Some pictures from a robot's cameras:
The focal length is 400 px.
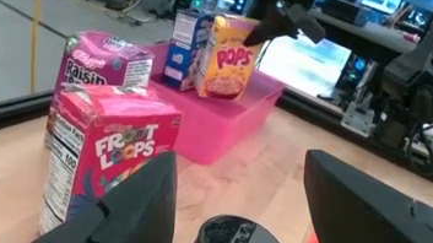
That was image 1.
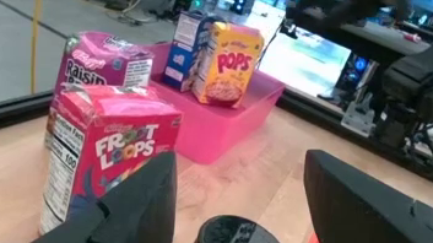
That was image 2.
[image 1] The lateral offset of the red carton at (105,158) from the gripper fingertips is 7.0 cm left.
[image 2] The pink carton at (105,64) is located 24.7 cm from the end effector's fingertips.
